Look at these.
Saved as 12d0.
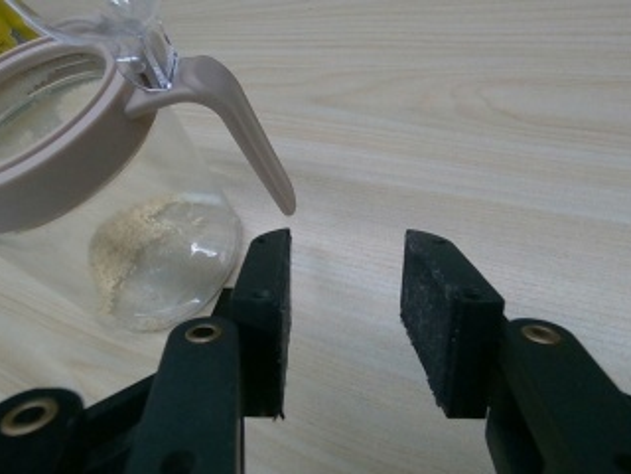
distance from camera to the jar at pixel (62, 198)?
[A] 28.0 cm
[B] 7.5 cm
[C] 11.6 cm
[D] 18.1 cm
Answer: [C] 11.6 cm
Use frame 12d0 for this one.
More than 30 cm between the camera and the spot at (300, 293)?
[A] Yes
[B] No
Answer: [B] No
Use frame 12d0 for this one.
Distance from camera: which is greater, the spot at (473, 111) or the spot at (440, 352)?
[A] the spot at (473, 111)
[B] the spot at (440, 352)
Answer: [A] the spot at (473, 111)
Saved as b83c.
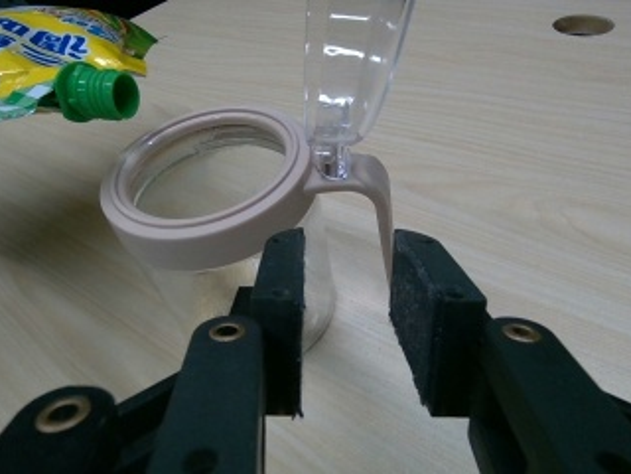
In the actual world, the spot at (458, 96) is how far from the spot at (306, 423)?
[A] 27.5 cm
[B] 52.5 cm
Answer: [A] 27.5 cm
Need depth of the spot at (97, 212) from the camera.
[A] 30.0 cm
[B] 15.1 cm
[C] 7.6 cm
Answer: [A] 30.0 cm
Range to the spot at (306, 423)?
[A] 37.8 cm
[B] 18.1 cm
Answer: [B] 18.1 cm
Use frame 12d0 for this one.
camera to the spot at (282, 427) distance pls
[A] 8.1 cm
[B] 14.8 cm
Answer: [B] 14.8 cm
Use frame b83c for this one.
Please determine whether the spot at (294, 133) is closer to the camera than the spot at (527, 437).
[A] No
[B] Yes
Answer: [A] No
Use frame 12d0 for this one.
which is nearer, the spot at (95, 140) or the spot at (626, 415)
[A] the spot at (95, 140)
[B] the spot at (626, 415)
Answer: [B] the spot at (626, 415)
